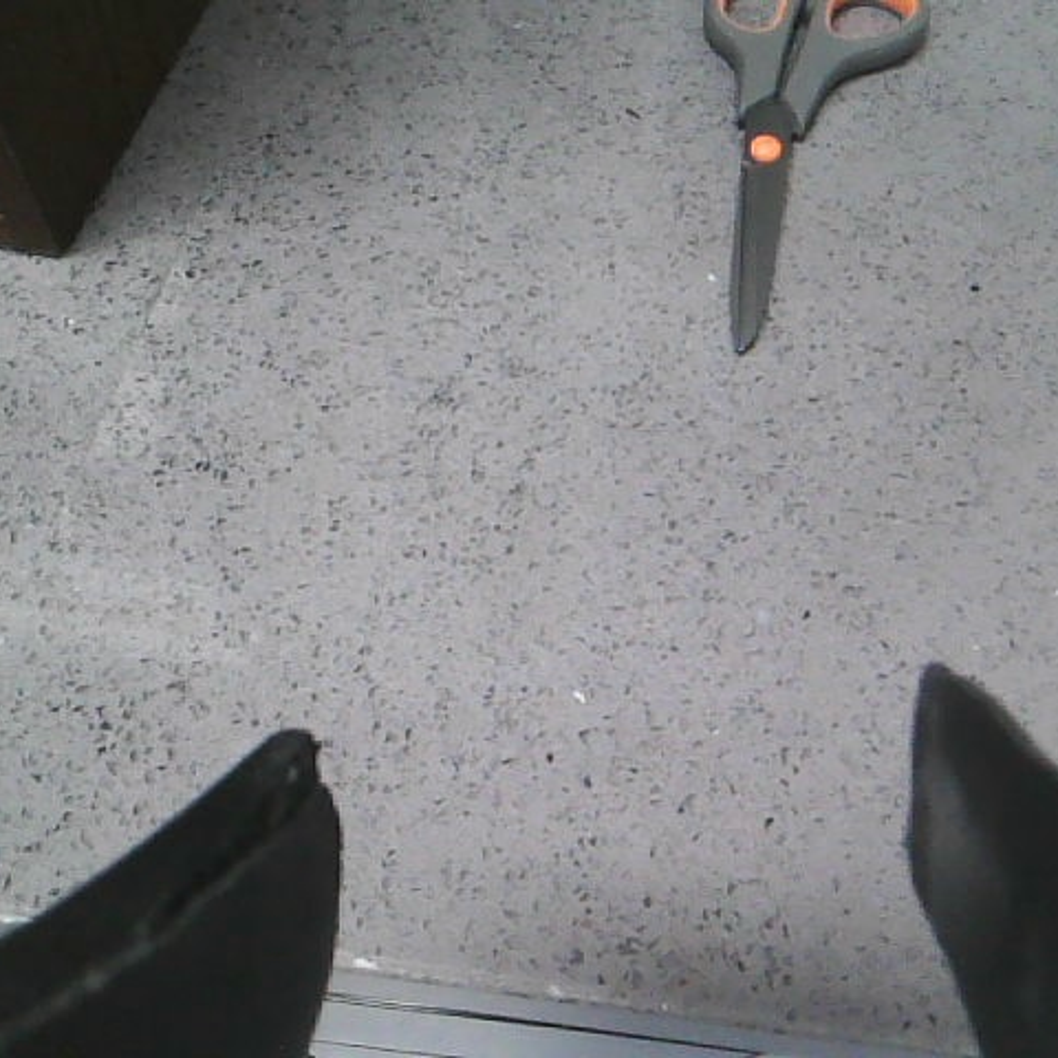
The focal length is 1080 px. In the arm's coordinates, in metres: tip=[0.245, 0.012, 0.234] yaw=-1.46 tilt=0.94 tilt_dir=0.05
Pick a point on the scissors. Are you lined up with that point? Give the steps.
Scissors: pixel (787, 60)
Spot straight below the gripper: (586, 1004)
Gap right in the picture ≈ 0.069 m
Gap up in the picture ≈ 0.296 m
Picture right, in the arm's axes = (cos(yaw), sin(yaw)) = (cos(-1.46), sin(-1.46)) = (0.111, -0.994)
Picture up, in the arm's axes = (-sin(yaw), cos(yaw)) = (0.994, 0.111)
Move = gap right × picture right + gap up × picture up = 0.069 × (0.111, -0.994) + 0.296 × (0.994, 0.111) = (0.302, -0.036) m
Target = tip + move = (0.245, 0.012) + (0.302, -0.036) = (0.547, -0.024) m
Distance to move = √(0.302² + (-0.036)²) = 0.304 m
Lined up (within 0.02 m)? 0.304 ≥ 0.02, so no
